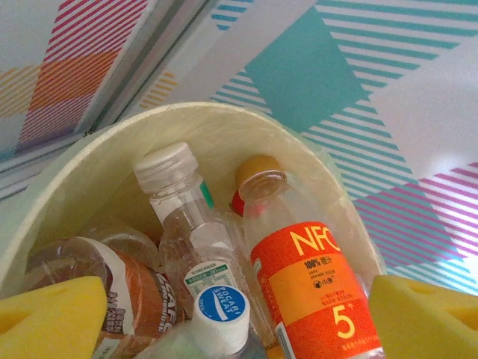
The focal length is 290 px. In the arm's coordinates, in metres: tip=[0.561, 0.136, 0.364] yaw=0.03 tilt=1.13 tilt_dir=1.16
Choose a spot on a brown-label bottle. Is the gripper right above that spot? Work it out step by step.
Brown-label bottle: at (112, 284)
Going straight down, the gripper lands at: (137, 308)
Offset right in the picture: about -0.017 m
Offset up in the picture: about 0.009 m
Picture right, in the arm's axes = (cos(yaw), sin(yaw)) = (cos(0.03), sin(0.03)) = (1.000, 0.030)
Picture up, in the arm's axes = (-sin(yaw), cos(yaw)) = (-0.030, 1.000)
Move = offset right * picture right + offset up * picture up = -0.017 * (1.000, 0.030) + 0.009 * (-0.030, 1.000) = (-0.017, 0.008) m
New position = tip + move = (0.561, 0.136) + (-0.017, 0.008) = (0.544, 0.144) m
Length of the move = sqrt((-0.017)^2 + 0.008^2) = 0.019 m
Lined up (within 0.02 m)? 0.019 < 0.02, so yes
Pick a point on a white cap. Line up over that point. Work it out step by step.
White cap: at (166, 166)
Going straight down, the gripper lands at: (137, 308)
Offset right in the picture: about 0.008 m
Offset up in the picture: about 0.084 m
Picture right, in the arm's axes = (cos(yaw), sin(yaw)) = (cos(0.03), sin(0.03)) = (1.000, 0.030)
Picture up, in the arm's axes = (-sin(yaw), cos(yaw)) = (-0.030, 1.000)
Move = offset right * picture right + offset up * picture up = 0.008 * (1.000, 0.030) + 0.084 * (-0.030, 1.000) = (0.005, 0.084) m
New position = tip + move = (0.561, 0.136) + (0.005, 0.084) = (0.566, 0.220) m
Length of the move = sqrt(0.005^2 + 0.084^2) = 0.084 m
Lined up before moving (within 0.02 m)? 0.084 >= 0.02, so no
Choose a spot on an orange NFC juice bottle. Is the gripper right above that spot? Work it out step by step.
Orange NFC juice bottle: at (310, 292)
Going straight down, the gripper lands at: (137, 308)
Offset right in the picture: about 0.076 m
Offset up in the picture: about 0.010 m
Picture right, in the arm's axes = (cos(yaw), sin(yaw)) = (cos(0.03), sin(0.03)) = (1.000, 0.030)
Picture up, in the arm's axes = (-sin(yaw), cos(yaw)) = (-0.030, 1.000)
Move = offset right * picture right + offset up * picture up = 0.076 * (1.000, 0.030) + 0.010 * (-0.030, 1.000) = (0.076, 0.012) m
New position = tip + move = (0.561, 0.136) + (0.076, 0.012) = (0.637, 0.148) m
Length of the move = sqrt(0.076^2 + 0.012^2) = 0.077 m
Lined up (within 0.02 m)? 0.077 >= 0.02, so no
